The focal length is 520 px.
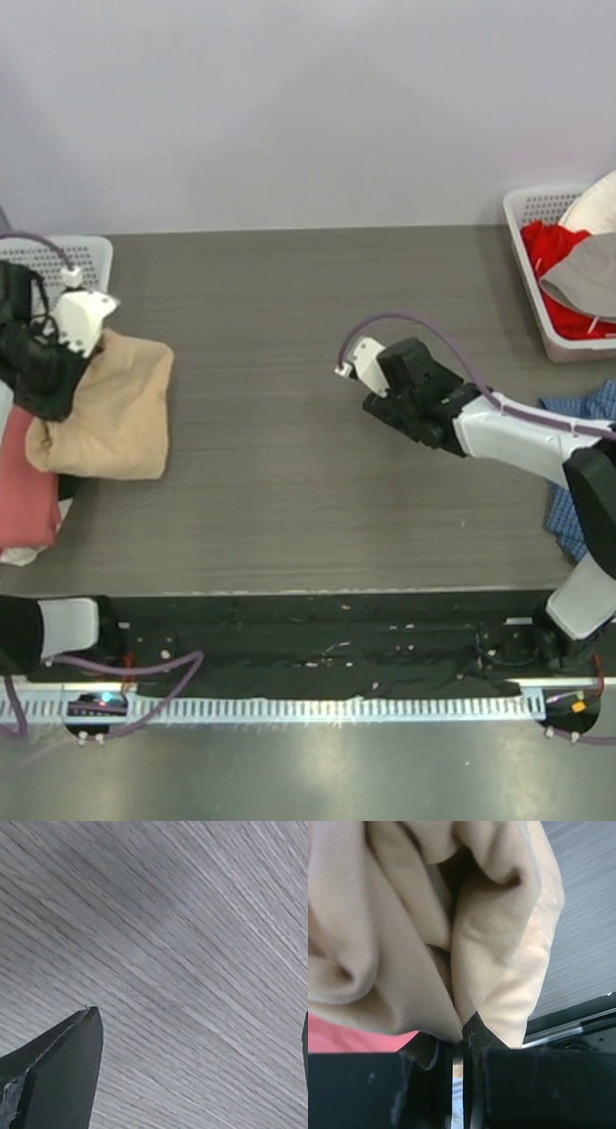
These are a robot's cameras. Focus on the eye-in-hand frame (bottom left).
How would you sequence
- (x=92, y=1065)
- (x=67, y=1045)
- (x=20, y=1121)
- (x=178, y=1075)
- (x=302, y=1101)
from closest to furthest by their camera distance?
(x=20, y=1121)
(x=67, y=1045)
(x=92, y=1065)
(x=178, y=1075)
(x=302, y=1101)

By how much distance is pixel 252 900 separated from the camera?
0.700 feet

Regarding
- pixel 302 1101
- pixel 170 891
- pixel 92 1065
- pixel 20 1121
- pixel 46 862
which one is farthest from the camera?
pixel 302 1101

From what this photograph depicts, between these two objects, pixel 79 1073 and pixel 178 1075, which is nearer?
pixel 79 1073

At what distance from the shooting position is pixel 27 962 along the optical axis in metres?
0.176

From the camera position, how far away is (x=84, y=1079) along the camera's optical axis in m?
0.133

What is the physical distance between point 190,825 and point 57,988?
0.076 metres

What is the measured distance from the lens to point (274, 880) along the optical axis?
0.216 m

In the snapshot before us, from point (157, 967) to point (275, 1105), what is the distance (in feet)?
0.370

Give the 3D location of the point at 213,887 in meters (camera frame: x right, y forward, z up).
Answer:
(0.024, 0.202, 0.035)

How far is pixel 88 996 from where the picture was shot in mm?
191

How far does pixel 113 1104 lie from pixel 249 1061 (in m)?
0.070

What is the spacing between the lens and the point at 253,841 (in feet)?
0.671

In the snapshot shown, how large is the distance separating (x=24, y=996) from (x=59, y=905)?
33 millimetres

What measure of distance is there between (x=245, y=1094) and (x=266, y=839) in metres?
0.121

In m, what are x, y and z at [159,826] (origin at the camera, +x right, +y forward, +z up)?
(0.002, 0.183, 0.053)

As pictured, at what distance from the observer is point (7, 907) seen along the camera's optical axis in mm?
167

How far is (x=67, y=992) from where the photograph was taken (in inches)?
7.33

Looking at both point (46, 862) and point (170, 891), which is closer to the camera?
point (46, 862)

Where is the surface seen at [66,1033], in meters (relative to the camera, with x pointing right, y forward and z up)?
(-0.020, 0.124, -0.014)

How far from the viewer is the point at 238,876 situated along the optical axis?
207 millimetres

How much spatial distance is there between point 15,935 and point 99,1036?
0.047m

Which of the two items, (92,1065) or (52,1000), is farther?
(52,1000)
